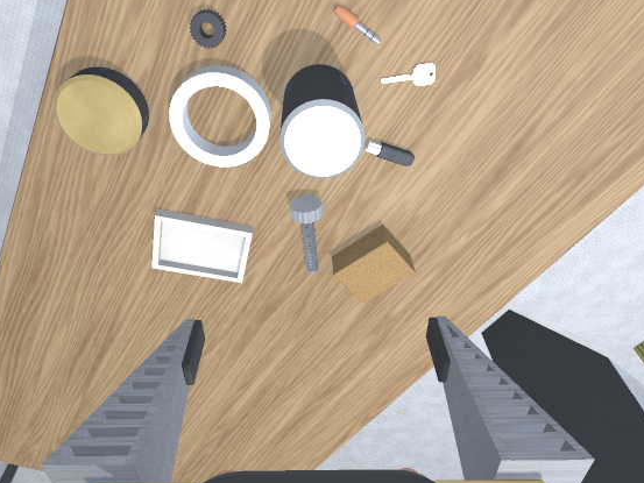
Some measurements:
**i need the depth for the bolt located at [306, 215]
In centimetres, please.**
The bolt located at [306, 215] sits about 52.3 centimeters away.

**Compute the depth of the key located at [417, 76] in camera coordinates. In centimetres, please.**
Its depth is about 46.5 centimeters.

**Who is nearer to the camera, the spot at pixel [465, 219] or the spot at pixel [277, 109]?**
The nearer one is the spot at pixel [277, 109].

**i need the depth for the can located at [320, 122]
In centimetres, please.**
38.0 centimeters.

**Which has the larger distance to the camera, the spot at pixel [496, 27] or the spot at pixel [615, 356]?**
The spot at pixel [615, 356], I'd say.

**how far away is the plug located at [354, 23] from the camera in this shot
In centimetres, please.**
Estimated at 42.5 centimeters.

